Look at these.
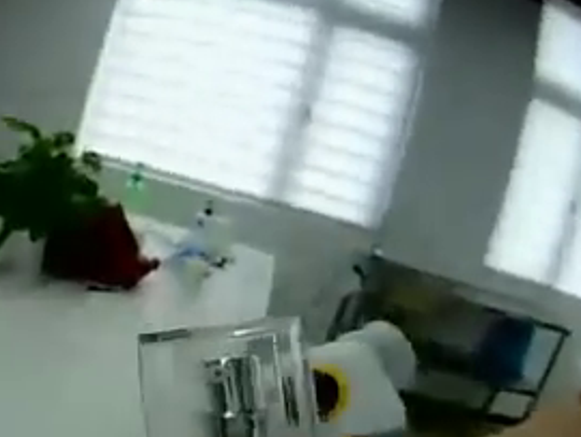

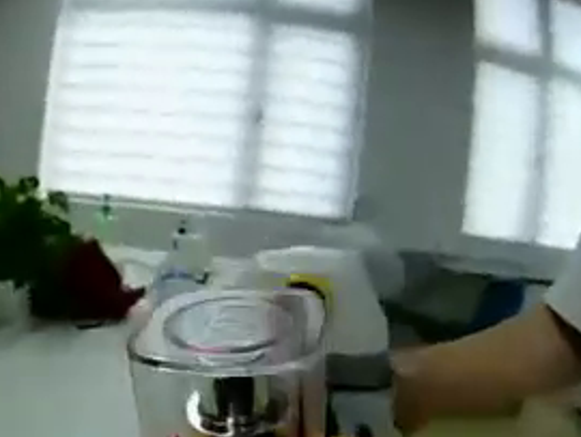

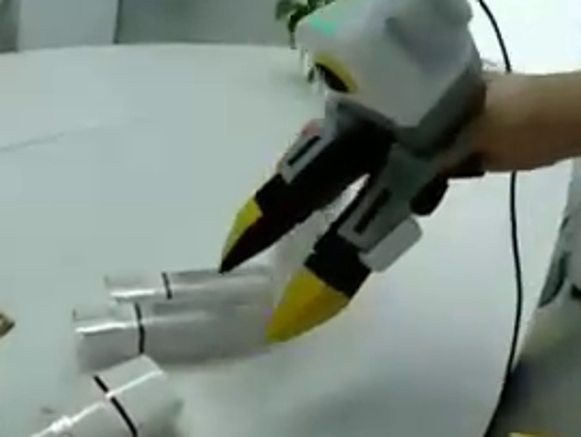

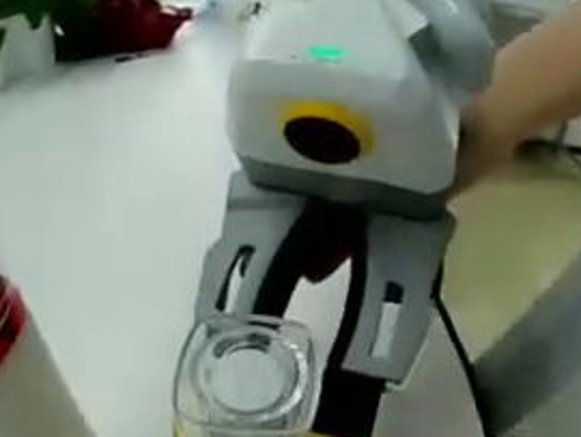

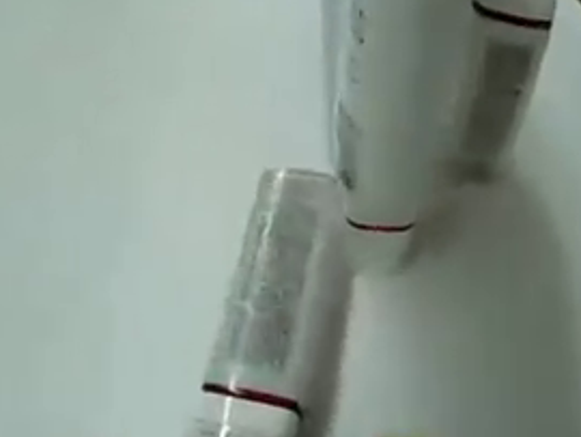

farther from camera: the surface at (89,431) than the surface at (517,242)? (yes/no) no
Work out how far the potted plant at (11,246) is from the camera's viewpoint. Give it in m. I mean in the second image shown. 0.84 m
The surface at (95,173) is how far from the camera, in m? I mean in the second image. 2.42 m
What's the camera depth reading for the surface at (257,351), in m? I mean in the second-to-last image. 0.09 m
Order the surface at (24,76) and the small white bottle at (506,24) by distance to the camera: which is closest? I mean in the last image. the small white bottle at (506,24)
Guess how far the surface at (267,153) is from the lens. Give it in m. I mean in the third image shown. 0.64 m
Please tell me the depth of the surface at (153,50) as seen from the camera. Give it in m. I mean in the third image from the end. 1.20 m
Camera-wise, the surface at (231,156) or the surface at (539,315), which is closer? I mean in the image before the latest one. the surface at (539,315)
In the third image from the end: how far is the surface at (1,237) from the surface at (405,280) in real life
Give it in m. 0.37 m
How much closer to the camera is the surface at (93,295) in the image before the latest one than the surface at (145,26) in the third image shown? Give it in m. 3.21 m
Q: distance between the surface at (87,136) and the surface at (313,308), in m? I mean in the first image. 1.66 m
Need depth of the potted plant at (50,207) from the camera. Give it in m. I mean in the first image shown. 0.89 m
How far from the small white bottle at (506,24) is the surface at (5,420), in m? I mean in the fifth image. 0.23 m
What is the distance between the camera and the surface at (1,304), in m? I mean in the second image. 0.90 m
